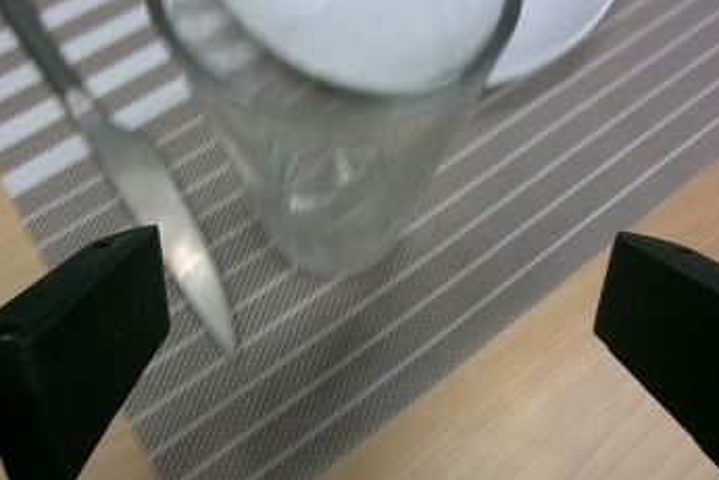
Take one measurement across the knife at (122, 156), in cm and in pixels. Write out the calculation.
True span ≈ 2.0 cm
Opposite edges: (103, 169), (145, 141)
Span in the image = sqrt((145 - 103)^2 + (169 - 141)^2) = 50 px
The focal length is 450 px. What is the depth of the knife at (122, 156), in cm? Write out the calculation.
Depth = focal length * true span / span in the image = 450 * 2.0 / 50 = 18.0 cm
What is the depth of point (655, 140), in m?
0.186
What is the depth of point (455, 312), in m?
0.165
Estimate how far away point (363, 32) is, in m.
0.193
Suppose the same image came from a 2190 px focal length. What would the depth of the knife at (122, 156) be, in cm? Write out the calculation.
Depth = focal length * true span / span in the image = 2190 * 2.0 / 50 = 87.6 cm
